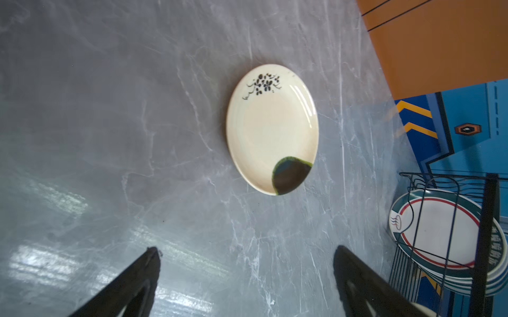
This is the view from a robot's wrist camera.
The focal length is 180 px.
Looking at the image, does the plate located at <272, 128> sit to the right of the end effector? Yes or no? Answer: Yes
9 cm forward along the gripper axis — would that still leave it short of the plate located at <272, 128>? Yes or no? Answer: Yes
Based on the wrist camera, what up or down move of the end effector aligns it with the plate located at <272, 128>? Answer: Shift 1.2 cm up to line up.
